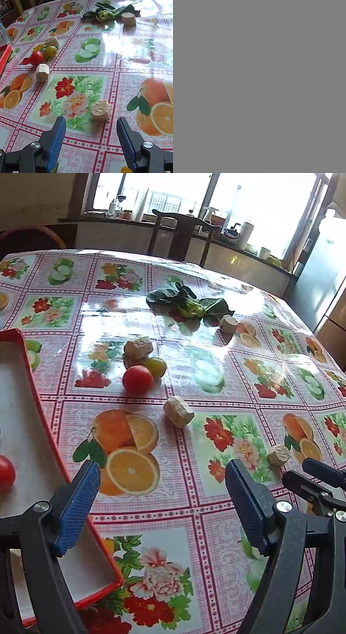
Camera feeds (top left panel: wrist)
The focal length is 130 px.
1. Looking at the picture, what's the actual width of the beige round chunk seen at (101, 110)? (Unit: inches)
roughly 0.9 inches
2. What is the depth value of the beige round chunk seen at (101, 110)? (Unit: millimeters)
roughly 143 millimeters
